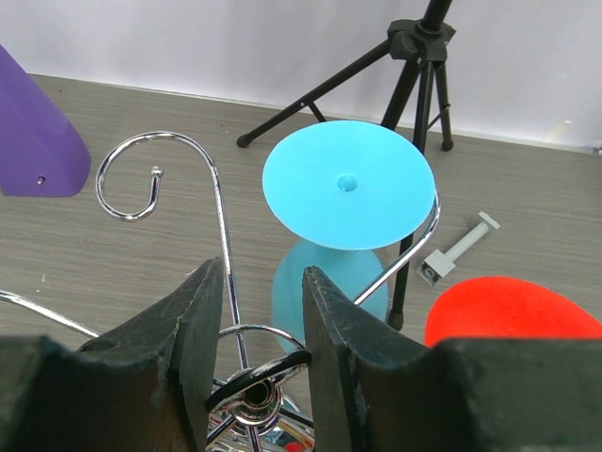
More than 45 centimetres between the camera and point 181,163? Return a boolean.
true

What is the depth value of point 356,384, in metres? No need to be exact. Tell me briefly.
The distance from the camera to point 356,384 is 0.07 metres.

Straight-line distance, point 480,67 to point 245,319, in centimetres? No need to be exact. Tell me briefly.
As the crow flies, point 480,67 to point 245,319 is 52 centimetres.

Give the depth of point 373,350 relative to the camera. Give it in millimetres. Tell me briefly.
The camera sees point 373,350 at a depth of 74 millimetres.

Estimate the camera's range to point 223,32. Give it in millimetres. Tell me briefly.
The estimated depth of point 223,32 from the camera is 625 millimetres.

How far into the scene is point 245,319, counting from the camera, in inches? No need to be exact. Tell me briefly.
From the lens, point 245,319 is about 20 inches away.

